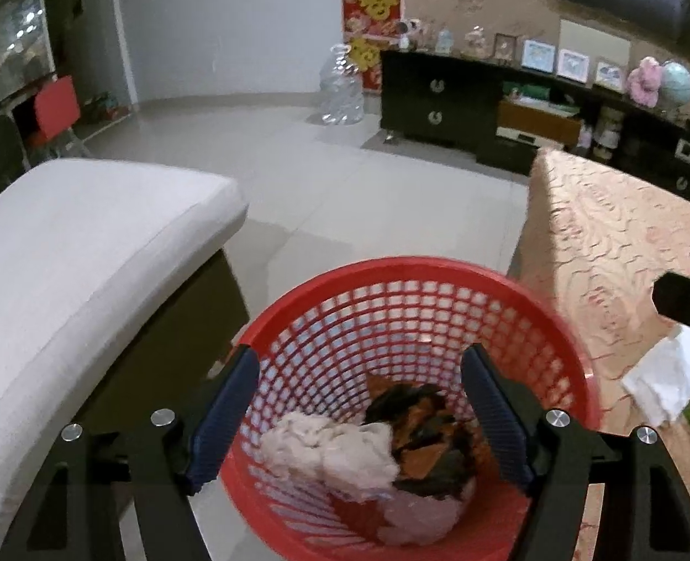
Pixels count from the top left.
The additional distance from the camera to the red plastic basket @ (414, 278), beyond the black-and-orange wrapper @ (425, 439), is 32 millimetres.
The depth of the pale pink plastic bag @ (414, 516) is 203 millimetres.
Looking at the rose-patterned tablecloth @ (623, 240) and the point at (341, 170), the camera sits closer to the rose-patterned tablecloth @ (623, 240).
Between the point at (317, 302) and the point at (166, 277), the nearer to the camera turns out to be the point at (317, 302).
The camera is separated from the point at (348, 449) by 184 millimetres.
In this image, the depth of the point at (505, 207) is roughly 1080 millimetres.
